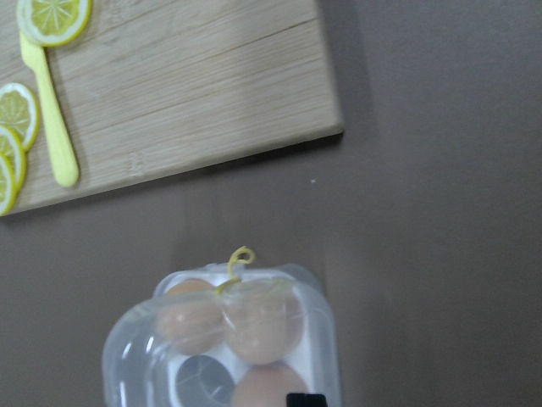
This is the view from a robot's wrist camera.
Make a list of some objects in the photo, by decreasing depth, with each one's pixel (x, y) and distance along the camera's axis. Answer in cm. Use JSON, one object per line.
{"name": "lemon slice", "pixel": [19, 107], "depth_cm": 31.2}
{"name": "lemon slice", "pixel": [8, 191], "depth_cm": 31.1}
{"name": "lemon slice", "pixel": [10, 146], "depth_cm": 30.9}
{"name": "lemon slice", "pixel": [47, 23], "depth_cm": 28.8}
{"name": "yellow knife", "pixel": [63, 164], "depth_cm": 28.7}
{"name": "wooden cutting board", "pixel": [154, 89], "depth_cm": 26.5}
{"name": "brown egg", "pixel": [189, 285], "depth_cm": 22.9}
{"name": "brown egg", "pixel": [212, 311], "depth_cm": 21.0}
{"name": "brown egg", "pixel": [282, 354], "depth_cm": 20.3}
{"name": "clear plastic egg container", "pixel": [268, 336], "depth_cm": 20.2}
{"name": "brown egg", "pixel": [268, 386], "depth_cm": 19.9}

